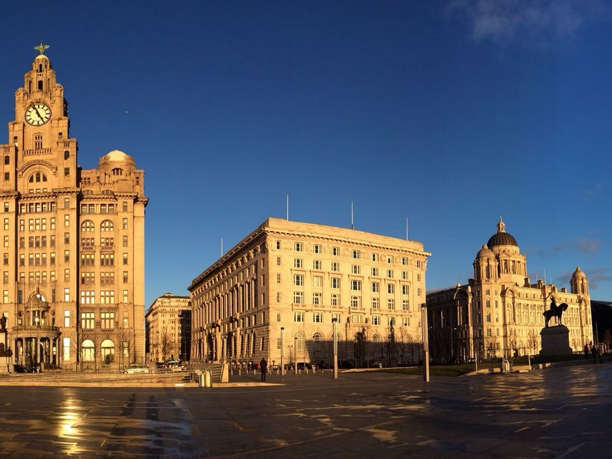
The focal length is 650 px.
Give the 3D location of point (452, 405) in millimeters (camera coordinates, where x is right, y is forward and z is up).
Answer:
(5973, 26702, -7156)

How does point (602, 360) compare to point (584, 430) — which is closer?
point (584, 430)

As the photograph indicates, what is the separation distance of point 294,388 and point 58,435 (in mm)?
26015

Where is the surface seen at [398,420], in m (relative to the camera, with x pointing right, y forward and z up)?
(3.08, 21.80, -6.35)

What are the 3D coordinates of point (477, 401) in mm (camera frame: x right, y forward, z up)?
(7309, 27941, -7332)

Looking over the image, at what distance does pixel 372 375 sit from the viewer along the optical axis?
198ft

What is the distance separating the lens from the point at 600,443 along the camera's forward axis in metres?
14.9

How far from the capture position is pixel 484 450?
15.0 metres

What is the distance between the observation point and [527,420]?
1990 cm

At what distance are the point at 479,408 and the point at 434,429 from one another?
6277 mm

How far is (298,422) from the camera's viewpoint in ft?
72.0

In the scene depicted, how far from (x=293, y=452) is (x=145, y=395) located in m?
22.2

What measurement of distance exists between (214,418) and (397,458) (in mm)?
10457

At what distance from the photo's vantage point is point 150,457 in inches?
601

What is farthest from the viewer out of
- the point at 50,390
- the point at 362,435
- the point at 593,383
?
the point at 50,390

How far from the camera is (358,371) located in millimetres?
74410

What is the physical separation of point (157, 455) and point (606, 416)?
1291 centimetres

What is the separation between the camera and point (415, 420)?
21.6m

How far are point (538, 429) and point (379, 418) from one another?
615 centimetres

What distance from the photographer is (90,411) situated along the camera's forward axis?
25641 millimetres

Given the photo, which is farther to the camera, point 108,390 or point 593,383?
point 108,390

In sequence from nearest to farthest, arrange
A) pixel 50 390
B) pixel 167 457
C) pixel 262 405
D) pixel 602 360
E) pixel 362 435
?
pixel 167 457
pixel 362 435
pixel 262 405
pixel 50 390
pixel 602 360

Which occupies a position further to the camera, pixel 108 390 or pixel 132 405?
pixel 108 390
